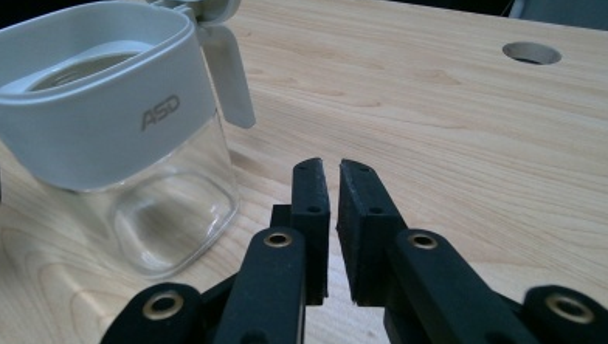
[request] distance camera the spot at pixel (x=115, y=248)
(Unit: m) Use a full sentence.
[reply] The spot at pixel (x=115, y=248) sits 0.183 m from the camera.
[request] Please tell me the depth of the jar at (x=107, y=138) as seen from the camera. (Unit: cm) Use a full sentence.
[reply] From the viewpoint of this photo, the jar at (x=107, y=138) is 10.9 cm away.
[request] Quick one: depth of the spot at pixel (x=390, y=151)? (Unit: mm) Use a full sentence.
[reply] The estimated depth of the spot at pixel (x=390, y=151) from the camera is 230 mm.
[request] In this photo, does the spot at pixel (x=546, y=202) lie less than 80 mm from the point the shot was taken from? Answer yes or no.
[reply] no
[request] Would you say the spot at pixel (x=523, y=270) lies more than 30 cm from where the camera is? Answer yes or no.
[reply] no
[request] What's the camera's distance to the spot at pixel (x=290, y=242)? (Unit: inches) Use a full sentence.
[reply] The spot at pixel (x=290, y=242) appears at a camera distance of 2.8 in.
